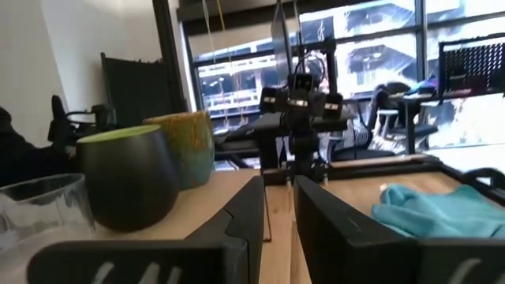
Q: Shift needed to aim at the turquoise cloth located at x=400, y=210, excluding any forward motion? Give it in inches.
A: 9.5 in right and 8.5 in down, then it's aligned.
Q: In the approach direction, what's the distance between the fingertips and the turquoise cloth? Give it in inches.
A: 11.3 in ahead.
